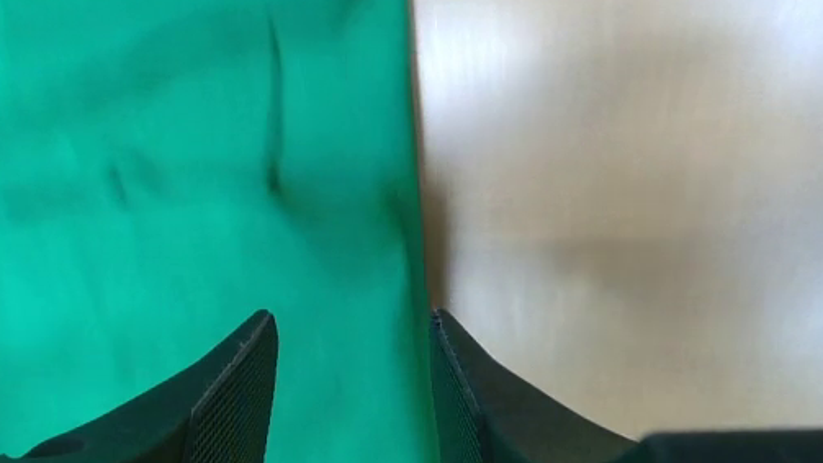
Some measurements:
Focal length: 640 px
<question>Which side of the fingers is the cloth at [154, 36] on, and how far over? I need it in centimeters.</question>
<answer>7.2 to the left</answer>
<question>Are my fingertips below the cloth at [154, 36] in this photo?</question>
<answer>yes</answer>
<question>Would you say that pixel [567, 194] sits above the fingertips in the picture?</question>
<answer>yes</answer>
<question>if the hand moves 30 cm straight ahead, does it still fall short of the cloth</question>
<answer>no</answer>
